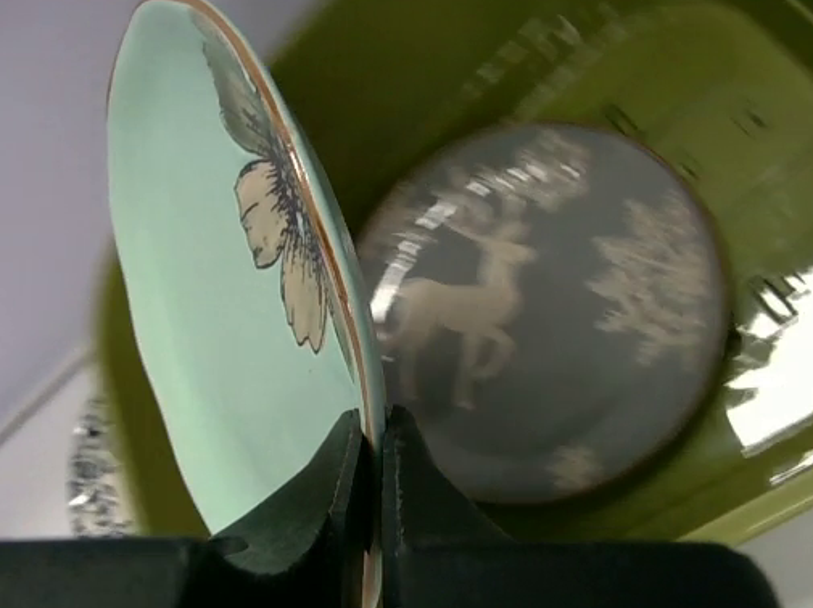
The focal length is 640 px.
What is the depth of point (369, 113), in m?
0.352
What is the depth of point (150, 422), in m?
0.332
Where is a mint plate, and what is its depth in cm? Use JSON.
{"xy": [214, 272], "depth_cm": 21.8}
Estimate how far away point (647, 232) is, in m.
0.324
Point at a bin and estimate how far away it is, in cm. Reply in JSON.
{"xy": [641, 47], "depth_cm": 35.7}
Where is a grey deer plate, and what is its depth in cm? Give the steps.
Position in the image: (561, 312)
Endpoints: (509, 128), (591, 487)
Span in pixels = √((591 - 509)² + (487 - 128)²) = 368 px
Physical span ≈ 20.8 cm
Distance from the camera = focal length · physical span / span in pixels = 640 · 20.8 / 368 = 36.2 cm
